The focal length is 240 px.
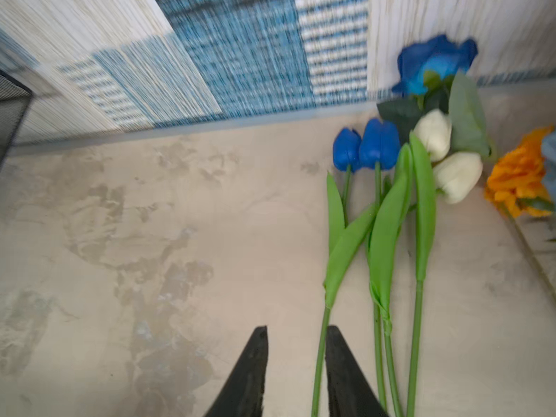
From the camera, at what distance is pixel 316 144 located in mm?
281

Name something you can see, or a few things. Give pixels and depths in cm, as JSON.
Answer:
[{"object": "blue tulips", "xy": [378, 145], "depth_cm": 19.5}]

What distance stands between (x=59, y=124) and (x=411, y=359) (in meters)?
0.610

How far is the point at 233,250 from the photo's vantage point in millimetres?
262

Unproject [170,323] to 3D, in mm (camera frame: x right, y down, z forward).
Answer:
(-108, 109, 253)

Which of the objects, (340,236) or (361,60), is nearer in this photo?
(340,236)

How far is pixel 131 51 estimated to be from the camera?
1.011 ft

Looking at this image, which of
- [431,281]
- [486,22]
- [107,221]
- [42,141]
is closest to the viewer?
[431,281]

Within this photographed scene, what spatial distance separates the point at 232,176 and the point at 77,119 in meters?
0.327

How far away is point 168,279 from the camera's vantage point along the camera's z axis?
275mm

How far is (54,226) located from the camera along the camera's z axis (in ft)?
1.215

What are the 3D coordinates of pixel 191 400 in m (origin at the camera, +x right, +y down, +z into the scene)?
(-0.076, 0.159, 0.218)

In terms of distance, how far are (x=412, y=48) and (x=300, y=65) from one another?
0.403 feet

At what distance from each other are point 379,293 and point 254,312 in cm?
11.6

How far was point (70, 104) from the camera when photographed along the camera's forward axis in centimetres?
40.3

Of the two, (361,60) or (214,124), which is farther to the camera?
(214,124)

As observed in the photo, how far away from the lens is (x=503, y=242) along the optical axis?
184 mm

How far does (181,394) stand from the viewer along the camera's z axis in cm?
22.3
